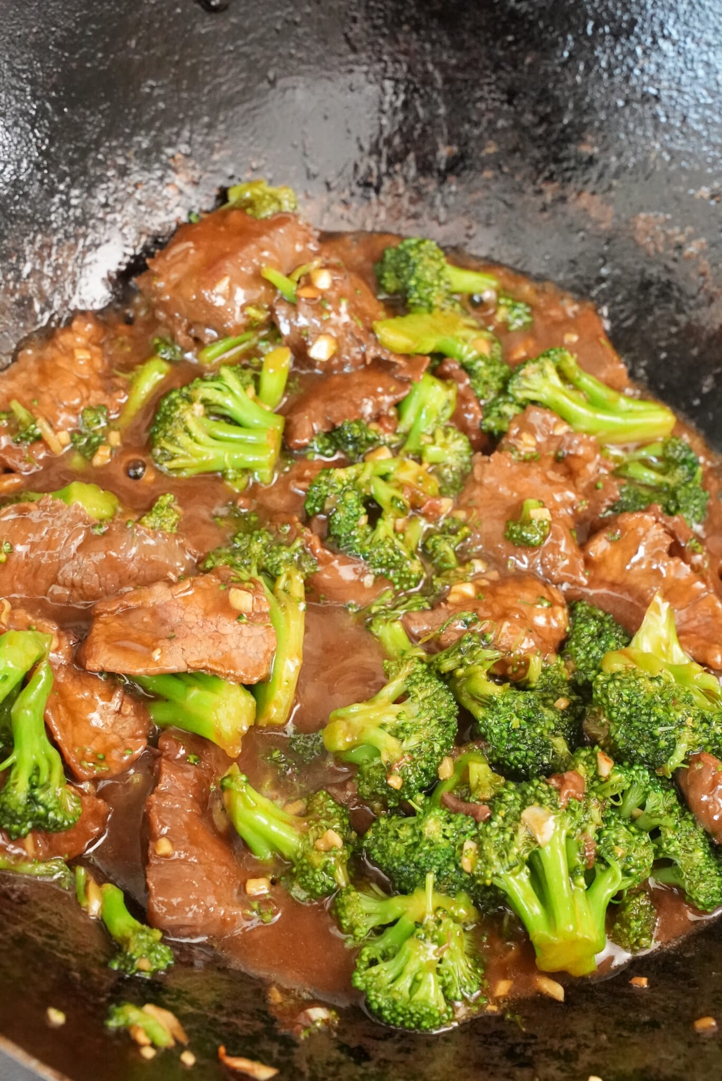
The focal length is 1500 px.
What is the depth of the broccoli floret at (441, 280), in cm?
60.1
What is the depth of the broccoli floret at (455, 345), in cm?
56.7
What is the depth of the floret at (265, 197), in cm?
58.8
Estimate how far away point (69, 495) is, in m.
0.497
